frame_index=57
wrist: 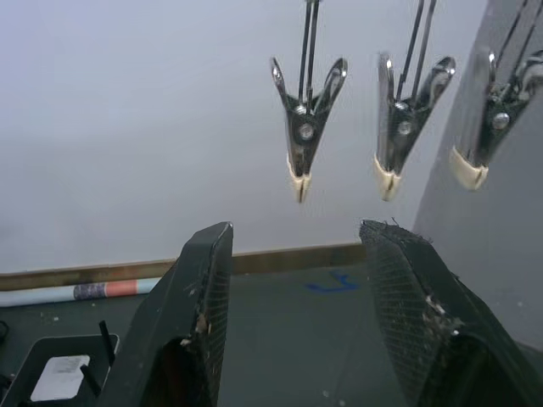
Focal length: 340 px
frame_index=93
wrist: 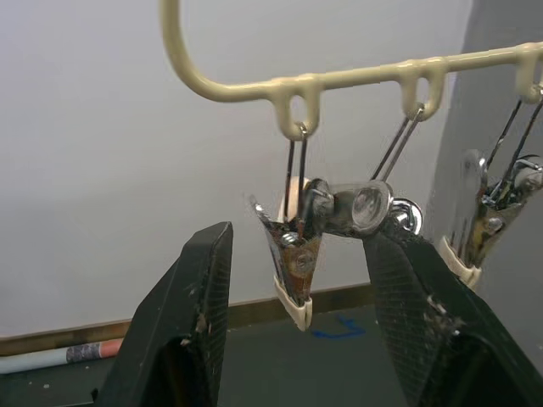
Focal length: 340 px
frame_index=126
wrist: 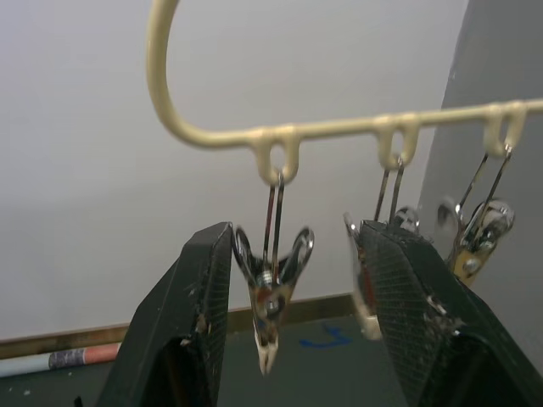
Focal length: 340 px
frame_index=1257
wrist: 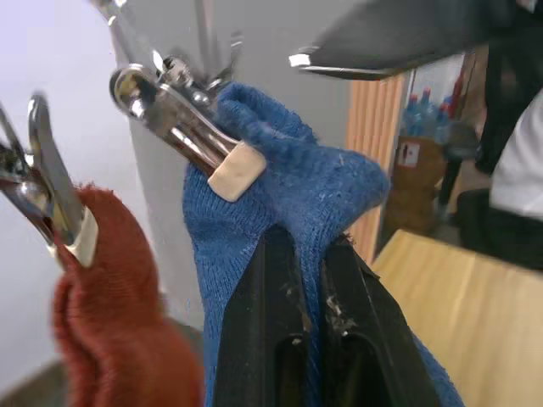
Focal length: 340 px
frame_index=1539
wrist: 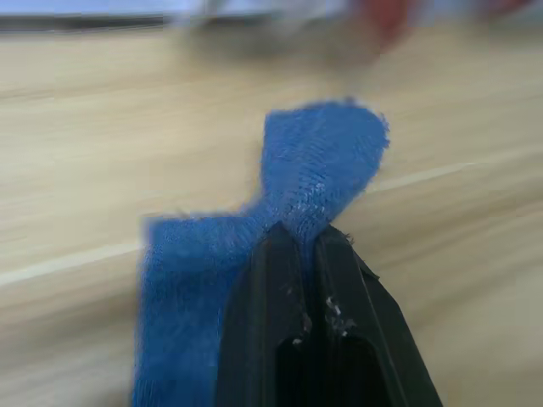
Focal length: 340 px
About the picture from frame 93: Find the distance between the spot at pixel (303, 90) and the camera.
11.4 centimetres

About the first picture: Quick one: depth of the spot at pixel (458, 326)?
5.8 centimetres

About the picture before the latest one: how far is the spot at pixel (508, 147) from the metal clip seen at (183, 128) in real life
100.2 centimetres

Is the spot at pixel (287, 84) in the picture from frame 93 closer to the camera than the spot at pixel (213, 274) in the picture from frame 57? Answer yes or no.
no

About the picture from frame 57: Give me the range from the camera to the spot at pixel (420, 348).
6.6 centimetres

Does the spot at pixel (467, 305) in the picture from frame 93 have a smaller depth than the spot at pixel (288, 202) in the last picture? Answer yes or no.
yes

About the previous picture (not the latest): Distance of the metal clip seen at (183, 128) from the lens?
10.1 centimetres

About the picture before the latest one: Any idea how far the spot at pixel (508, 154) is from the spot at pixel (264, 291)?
101.0 centimetres

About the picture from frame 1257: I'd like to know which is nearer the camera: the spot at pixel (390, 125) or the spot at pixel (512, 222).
the spot at pixel (390, 125)

